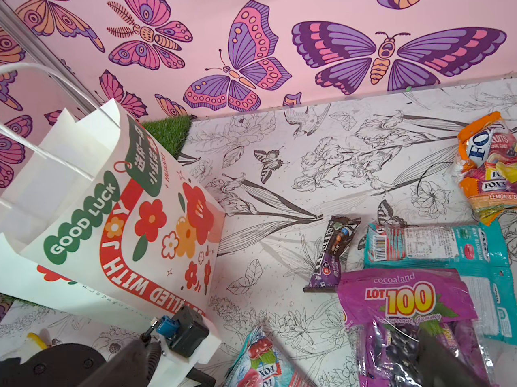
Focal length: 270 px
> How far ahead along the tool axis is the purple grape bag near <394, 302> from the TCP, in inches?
Looks like 5.9 inches.
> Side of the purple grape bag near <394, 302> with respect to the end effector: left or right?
From what I can see, right.
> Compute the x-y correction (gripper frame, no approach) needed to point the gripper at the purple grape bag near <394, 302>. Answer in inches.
You'd move 4.6 inches to the right and 5.1 inches down.
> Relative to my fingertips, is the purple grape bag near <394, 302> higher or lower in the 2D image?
The purple grape bag near <394, 302> is higher in the 2D image.
